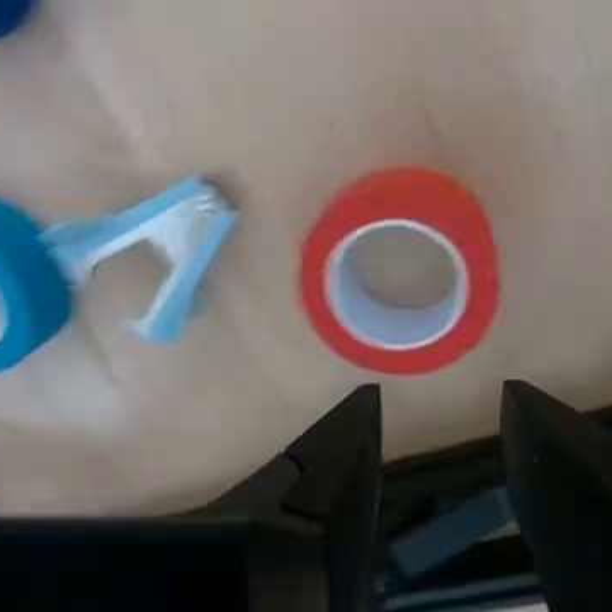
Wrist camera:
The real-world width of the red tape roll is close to 0.06 meters.
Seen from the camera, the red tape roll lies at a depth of 0.18 meters.
